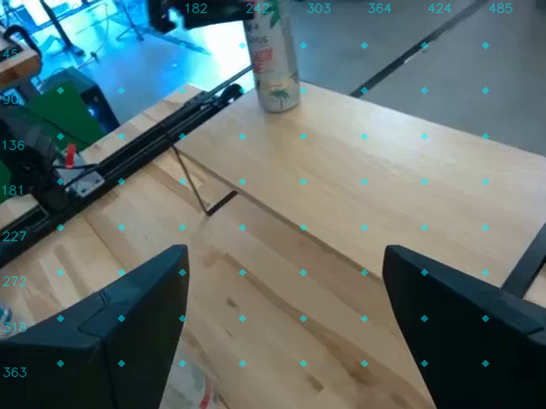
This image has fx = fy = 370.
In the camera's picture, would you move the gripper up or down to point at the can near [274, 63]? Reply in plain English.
Up, toward the can near [274, 63].
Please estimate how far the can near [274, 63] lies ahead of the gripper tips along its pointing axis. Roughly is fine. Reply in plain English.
About 370mm.
